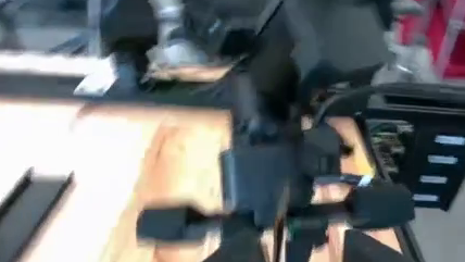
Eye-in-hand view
Query: How far apart are the jaw tips and the black strip @ <9, 232>? A rough figure will do. Tell me briefly.
Result: The distance from the fingertips to the black strip @ <9, 232> is 35 cm.
